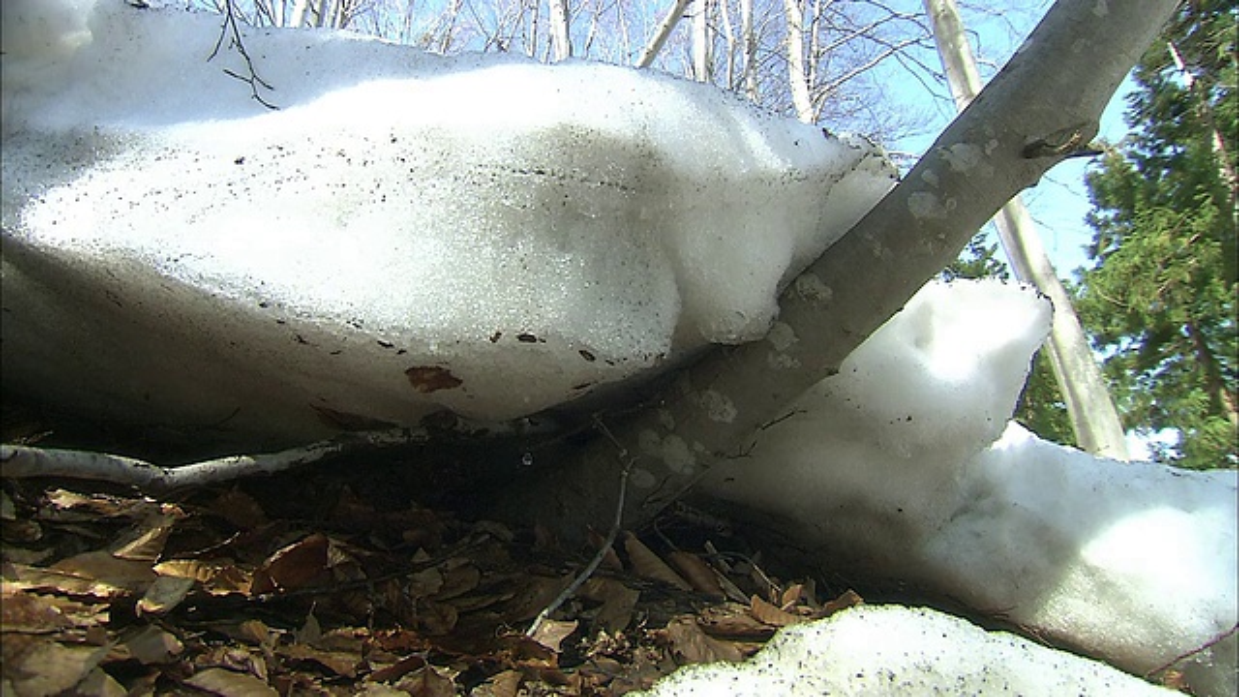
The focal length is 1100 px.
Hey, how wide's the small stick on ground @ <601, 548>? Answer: 7 mm
